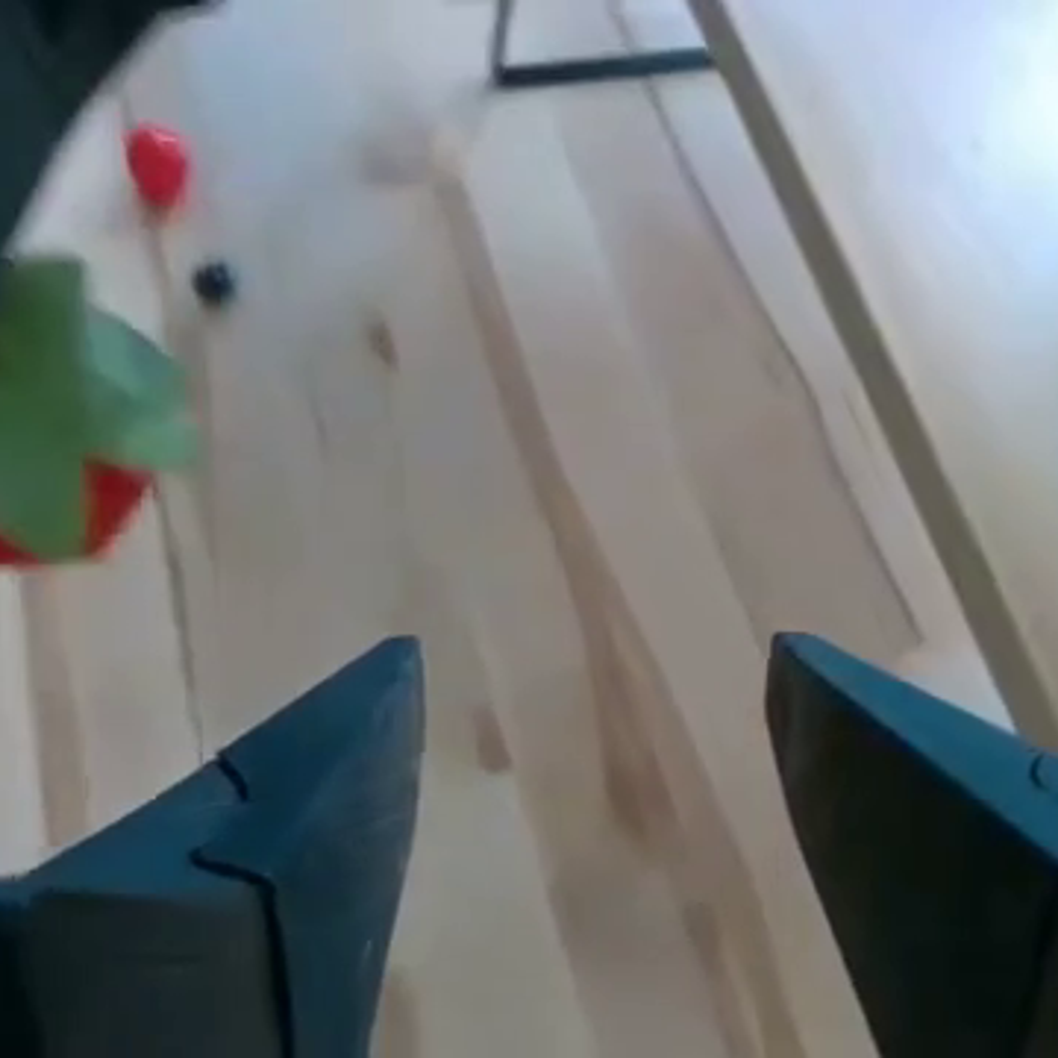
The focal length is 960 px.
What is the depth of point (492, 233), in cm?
36.2
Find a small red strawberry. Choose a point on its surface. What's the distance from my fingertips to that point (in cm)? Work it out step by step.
Where the fingertips would meet: at (612, 691), depth: about 10.9 cm
Small red strawberry: at (157, 148), depth: about 34.0 cm
Forward = object depth - fingertip depth = 34.0 - 10.9 = 23.1 cm
Right of the fingertips: about -14.0 cm
Down from the fingertips: about -15.4 cm
Distance = sqrt(forward^2 + right^2 + down^2) = sqrt(23.1^2 + (-14.0)^2 + (-15.4)^2) = 31.1 cm
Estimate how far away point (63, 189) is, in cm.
34.8
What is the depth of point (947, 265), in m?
0.190
